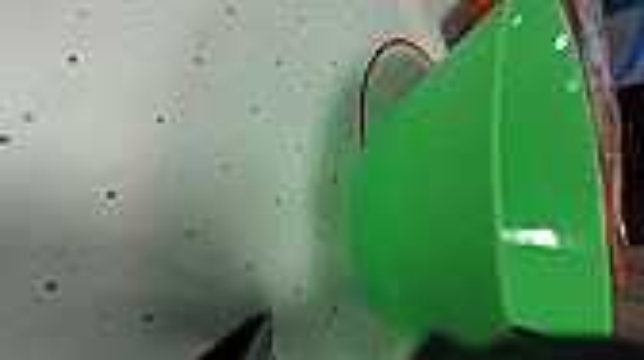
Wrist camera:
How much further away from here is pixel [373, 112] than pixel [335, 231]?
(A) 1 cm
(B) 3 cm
B
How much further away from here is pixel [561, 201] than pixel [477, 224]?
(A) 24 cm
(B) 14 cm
B
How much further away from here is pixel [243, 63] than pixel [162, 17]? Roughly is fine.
2 cm.
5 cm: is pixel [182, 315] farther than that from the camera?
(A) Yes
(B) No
A
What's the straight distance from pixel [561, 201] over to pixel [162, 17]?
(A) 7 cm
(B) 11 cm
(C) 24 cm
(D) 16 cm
C
